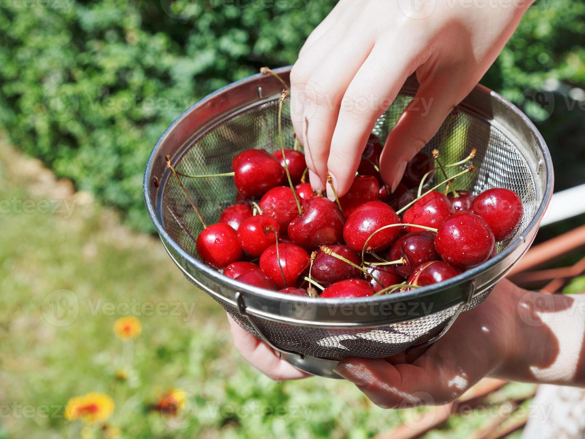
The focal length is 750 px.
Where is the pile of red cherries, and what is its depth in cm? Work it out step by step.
Pixel: (352, 228)
Edges: (199, 234), (518, 225)
Span in the image = sqrt((518 - 199)**2 + (234 - 225)**2) = 319 px
Actual span ~ 15.0 cm
Distance from the camera = focal length * actual span / span in the image = 750 * 15.0 / 319 = 35.3 cm
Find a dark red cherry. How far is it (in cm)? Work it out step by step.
Pixel: (369, 225)
Edges: (344, 238), (398, 215)
Span in the image = sqrt((398 - 344)**2 + (238 - 215)**2) = 59 px
Actual span ~ 2.7 cm
Distance from the camera = focal length * actual span / span in the image = 750 * 2.7 / 59 = 34.3 cm
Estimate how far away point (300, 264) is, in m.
0.346
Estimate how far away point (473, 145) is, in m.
0.402
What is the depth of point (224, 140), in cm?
41.5
